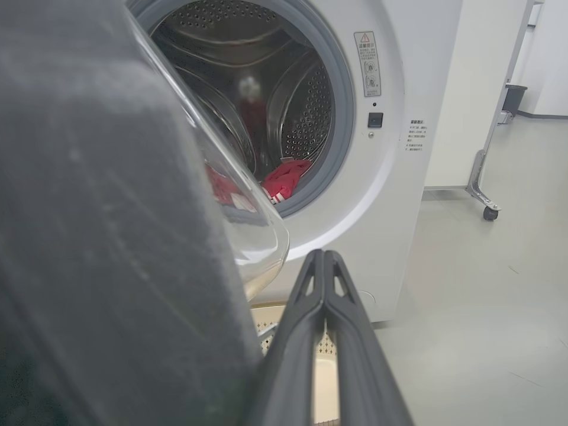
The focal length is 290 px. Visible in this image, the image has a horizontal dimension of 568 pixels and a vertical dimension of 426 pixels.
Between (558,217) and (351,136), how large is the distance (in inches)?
45.33

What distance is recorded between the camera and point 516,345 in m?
0.555

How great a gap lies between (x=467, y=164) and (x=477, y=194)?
130mm

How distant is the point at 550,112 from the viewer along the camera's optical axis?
7.892 ft

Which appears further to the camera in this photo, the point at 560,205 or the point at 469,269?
the point at 560,205

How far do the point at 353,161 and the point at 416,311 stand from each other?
1.443 feet

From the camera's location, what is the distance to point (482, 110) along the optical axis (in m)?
0.959

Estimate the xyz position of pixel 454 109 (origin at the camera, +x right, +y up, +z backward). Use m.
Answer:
(0.595, 0.364, -0.957)

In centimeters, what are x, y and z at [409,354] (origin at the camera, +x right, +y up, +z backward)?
(26.2, -29.6, -56.1)

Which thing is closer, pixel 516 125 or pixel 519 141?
pixel 519 141

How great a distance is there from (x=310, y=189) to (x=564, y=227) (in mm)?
1116

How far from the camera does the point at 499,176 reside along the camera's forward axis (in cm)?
135.3

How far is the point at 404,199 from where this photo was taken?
45.7 cm

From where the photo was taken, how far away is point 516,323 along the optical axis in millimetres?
605

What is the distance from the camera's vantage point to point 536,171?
141.1 centimetres

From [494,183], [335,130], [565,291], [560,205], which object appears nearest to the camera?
[335,130]

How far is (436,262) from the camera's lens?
0.813 meters

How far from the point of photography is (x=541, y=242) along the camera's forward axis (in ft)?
2.858

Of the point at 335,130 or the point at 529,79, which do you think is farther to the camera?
the point at 529,79

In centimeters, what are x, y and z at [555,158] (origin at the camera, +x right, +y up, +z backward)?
(168.3, 34.5, -158.6)

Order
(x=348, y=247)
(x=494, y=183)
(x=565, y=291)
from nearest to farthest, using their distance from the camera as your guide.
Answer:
(x=348, y=247) < (x=565, y=291) < (x=494, y=183)

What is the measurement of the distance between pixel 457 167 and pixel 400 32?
0.911m

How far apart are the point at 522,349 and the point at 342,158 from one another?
0.581 m
